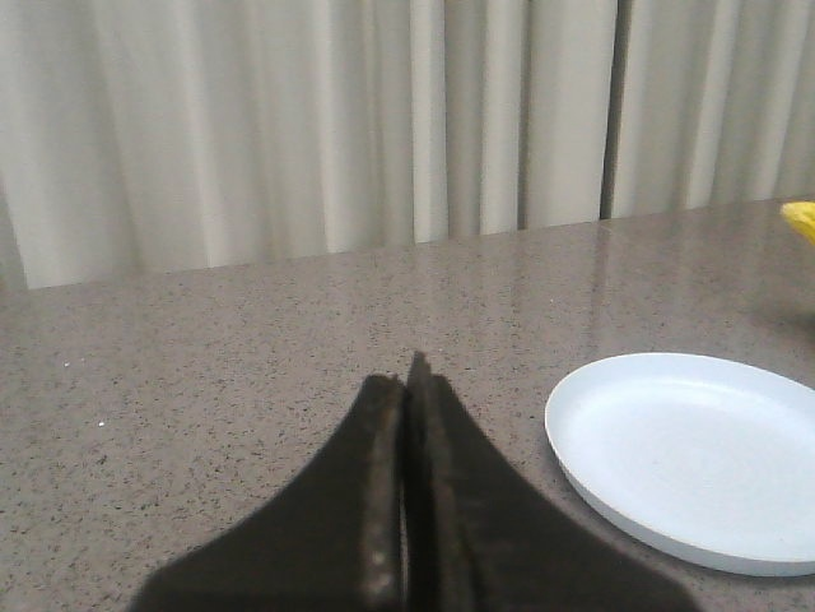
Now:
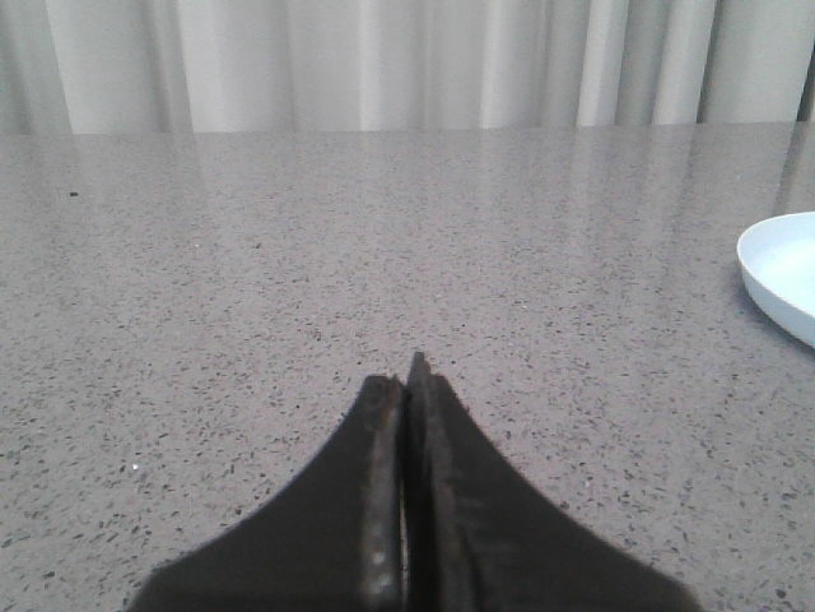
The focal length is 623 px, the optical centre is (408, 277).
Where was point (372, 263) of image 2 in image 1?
[222, 471]
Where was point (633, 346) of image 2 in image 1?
hidden
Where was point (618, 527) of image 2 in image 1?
out of view
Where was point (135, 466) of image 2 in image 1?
out of view
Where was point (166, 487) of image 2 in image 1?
out of view
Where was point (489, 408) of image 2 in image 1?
out of view
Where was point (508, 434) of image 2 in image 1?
out of view
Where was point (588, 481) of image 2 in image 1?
out of view
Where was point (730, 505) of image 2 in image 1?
out of view
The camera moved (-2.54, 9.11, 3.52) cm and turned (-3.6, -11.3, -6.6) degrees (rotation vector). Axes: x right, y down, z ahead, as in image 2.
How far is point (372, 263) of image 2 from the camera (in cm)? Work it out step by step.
Match in image 1: (222, 471)
Lens distortion: small
Corrected for the turn = (222, 471) rotated by (3.6, 11.3, 6.6) degrees = (334, 408)
Disparity in y = 408 − 263 = 145 px
Pixels from centre = 408 − 277 = 131 px
Depth = (focal length × move down − pixels from centre × move ahead) ÷ disparity = (623 × 9.11 − 131 × 3.52) ÷ 145 = (5675.53 − 461.12) ÷ 145 = 5214.41 ÷ 145 = 36.0 cm
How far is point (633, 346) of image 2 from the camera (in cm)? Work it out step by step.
Match in image 1: hidden, so can't triangulate
Depth ≈ 28.0 cm
